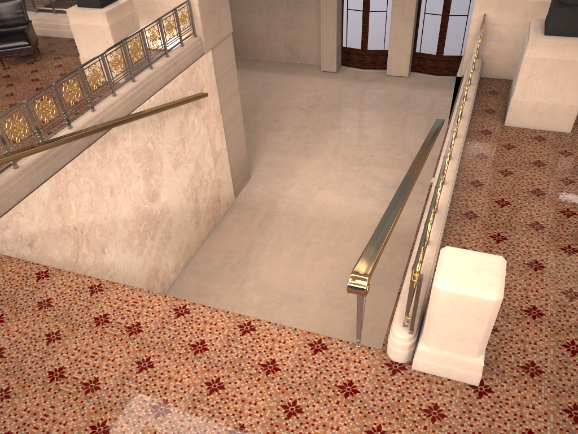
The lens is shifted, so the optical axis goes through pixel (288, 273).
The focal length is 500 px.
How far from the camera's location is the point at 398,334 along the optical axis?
333 cm

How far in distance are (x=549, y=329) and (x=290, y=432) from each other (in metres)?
2.03

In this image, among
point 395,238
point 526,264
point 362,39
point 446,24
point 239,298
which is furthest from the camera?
point 362,39

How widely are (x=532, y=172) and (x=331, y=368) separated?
3189 millimetres

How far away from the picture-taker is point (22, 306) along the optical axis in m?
4.09

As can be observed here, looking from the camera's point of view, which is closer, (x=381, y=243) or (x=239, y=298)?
(x=381, y=243)

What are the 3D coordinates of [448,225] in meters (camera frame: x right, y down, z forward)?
(1.45, -0.44, 4.52)

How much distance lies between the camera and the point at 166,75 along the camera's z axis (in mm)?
7147

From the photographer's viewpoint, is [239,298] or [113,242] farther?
[239,298]

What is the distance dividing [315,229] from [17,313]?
6.07 m

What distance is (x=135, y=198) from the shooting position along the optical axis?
23.0ft

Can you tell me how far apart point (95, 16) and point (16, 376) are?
532cm

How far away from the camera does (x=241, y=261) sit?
8.80m

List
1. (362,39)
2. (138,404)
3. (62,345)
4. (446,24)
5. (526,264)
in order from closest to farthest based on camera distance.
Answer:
1. (138,404)
2. (62,345)
3. (526,264)
4. (446,24)
5. (362,39)

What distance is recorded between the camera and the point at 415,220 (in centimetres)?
935

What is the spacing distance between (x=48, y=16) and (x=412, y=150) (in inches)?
302

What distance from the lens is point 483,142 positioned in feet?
18.2

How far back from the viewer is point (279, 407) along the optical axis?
3.27m

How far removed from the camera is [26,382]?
3534mm

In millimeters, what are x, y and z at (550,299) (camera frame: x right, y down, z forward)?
(2006, 196, 3812)

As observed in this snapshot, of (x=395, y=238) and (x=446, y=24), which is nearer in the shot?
(x=395, y=238)

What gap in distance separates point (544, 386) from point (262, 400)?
1.86 metres

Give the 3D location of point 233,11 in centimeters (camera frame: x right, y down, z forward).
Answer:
(-166, -785, 1486)
